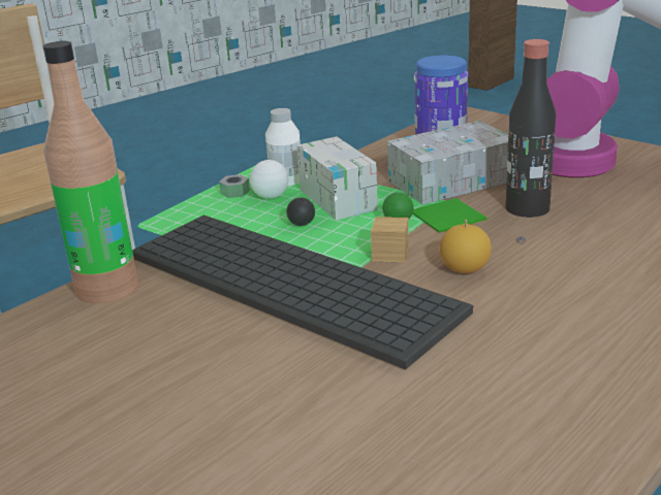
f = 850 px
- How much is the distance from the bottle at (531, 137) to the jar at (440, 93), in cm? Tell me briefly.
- It comes to 23.3cm.
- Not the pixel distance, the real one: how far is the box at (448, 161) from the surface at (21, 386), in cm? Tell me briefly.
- Close to 63.9cm.
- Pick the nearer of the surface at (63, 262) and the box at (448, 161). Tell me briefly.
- The nearer one is the box at (448, 161).
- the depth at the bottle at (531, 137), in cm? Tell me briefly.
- 110.2cm from the camera.
